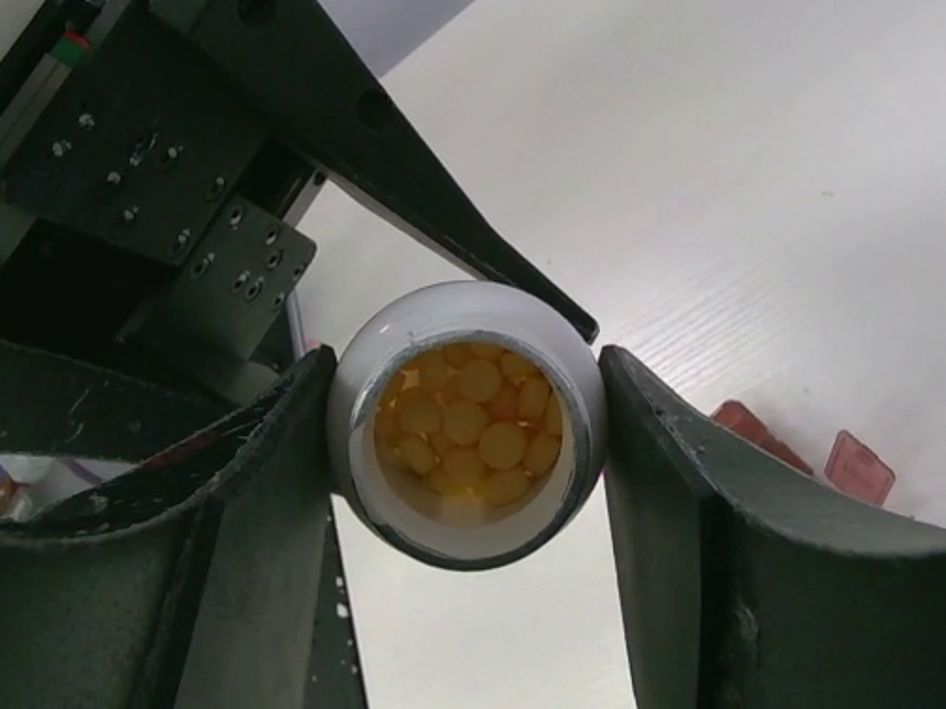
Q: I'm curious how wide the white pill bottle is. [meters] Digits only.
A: 0.047
